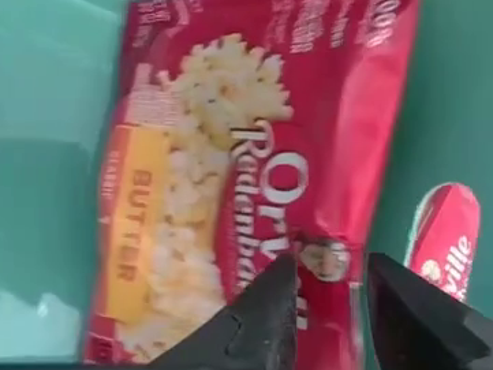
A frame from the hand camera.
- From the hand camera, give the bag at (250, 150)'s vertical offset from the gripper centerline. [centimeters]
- 2.3 centimetres up
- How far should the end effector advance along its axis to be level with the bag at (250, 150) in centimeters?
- approx. 2.4 centimetres
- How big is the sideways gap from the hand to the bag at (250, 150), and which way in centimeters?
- 2.3 centimetres to the left
